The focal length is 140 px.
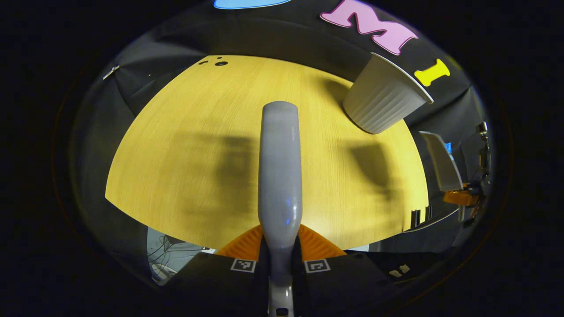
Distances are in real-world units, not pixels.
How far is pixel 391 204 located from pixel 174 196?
0.527m

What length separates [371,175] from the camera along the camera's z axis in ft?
1.031

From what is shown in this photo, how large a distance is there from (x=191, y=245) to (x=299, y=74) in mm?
1301

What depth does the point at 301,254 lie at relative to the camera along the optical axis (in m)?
0.081

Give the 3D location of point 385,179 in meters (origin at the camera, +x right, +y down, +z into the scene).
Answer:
(0.298, 0.057, 0.323)

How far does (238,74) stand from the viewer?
366mm

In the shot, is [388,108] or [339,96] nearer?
[388,108]

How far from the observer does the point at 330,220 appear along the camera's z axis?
9.71 inches

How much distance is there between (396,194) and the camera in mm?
315

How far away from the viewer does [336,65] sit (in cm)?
45.5

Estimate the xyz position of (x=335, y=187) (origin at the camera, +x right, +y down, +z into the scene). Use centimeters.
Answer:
(11.2, 6.2, 27.7)

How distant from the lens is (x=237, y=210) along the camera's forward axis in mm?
222

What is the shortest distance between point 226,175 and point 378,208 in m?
0.369

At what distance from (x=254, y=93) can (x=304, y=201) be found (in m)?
0.334

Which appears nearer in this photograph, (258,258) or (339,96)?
(258,258)

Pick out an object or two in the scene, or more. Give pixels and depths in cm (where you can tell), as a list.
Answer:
- small grey broom [280, 176]: 10.7 cm
- yellow desktop [185, 145]: 24.3 cm
- raised dustpan [440, 161]
- bin [382, 103]: 26.6 cm

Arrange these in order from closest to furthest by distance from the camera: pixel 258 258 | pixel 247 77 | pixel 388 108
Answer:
pixel 258 258
pixel 388 108
pixel 247 77

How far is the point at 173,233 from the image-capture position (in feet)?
0.556
